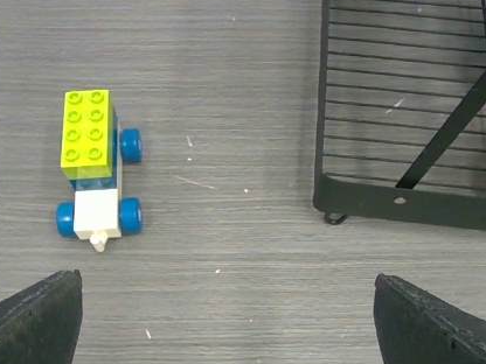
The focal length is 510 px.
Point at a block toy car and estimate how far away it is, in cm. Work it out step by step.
Location: (102, 217)
Edge pixels: (98, 90), (98, 251)
Size in the image = 251 − 90 = 161 px
Actual size ≈ 11.9 cm
Distance = focal length × actual size / size in the image = 510 × 11.9 / 161 = 37.7 cm
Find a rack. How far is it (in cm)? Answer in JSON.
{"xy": [418, 118], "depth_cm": 44.4}
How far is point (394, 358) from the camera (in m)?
0.131
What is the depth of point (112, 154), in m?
0.372
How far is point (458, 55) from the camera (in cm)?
47.2
